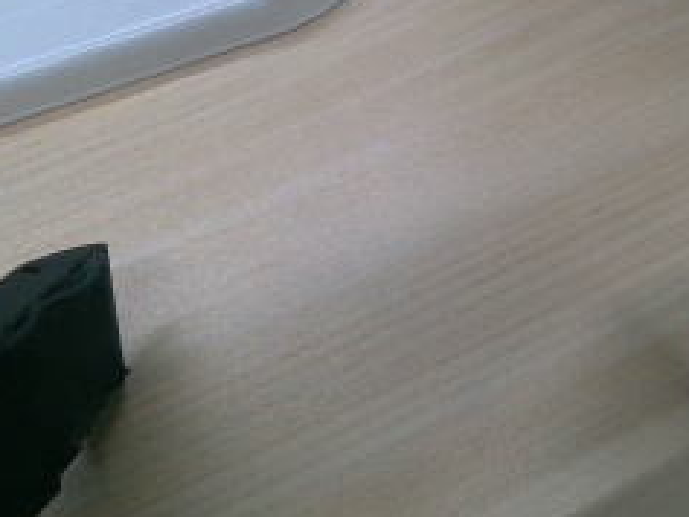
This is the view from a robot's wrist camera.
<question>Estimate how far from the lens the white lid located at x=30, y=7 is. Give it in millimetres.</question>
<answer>123 millimetres</answer>
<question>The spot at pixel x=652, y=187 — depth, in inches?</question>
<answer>4.5 inches</answer>
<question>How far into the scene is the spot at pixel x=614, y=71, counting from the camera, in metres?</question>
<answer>0.124 metres</answer>
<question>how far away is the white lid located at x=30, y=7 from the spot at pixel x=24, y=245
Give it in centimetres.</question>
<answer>4.9 centimetres</answer>
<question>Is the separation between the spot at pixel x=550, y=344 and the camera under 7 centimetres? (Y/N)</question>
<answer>N</answer>
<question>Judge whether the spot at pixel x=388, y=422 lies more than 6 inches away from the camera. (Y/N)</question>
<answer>N</answer>
